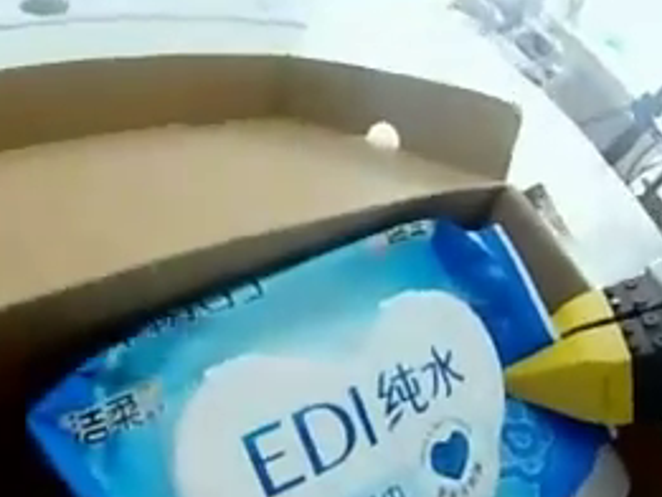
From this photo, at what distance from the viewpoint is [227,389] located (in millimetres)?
129

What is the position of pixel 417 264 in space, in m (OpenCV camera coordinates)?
(0.029, 0.005, 0.177)

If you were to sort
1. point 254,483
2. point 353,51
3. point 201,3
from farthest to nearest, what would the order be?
point 353,51
point 201,3
point 254,483

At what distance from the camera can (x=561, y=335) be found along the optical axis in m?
0.174

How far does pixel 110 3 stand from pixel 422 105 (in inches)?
10.90

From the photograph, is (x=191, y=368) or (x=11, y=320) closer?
(x=11, y=320)

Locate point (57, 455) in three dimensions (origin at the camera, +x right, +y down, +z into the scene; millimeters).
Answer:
(-61, 46, 102)

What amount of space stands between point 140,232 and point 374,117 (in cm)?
18.6

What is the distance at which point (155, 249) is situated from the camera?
0.123 meters

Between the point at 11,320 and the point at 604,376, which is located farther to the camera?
the point at 604,376

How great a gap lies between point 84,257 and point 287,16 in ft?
1.473

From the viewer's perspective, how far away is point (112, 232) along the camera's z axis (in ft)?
0.431

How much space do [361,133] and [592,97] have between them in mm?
2422

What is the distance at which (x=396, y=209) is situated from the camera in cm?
18.3

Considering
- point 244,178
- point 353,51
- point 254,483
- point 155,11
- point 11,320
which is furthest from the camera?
point 353,51

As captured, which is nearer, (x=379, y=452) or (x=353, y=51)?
(x=379, y=452)

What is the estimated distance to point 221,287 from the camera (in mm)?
142

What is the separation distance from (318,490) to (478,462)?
0.057 meters

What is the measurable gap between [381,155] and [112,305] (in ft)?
0.539

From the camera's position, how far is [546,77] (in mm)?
2555

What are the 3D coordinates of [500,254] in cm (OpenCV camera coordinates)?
(6.2, 0.0, 18.8)

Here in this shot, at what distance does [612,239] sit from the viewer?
53.3 centimetres

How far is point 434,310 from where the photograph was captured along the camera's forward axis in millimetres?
171
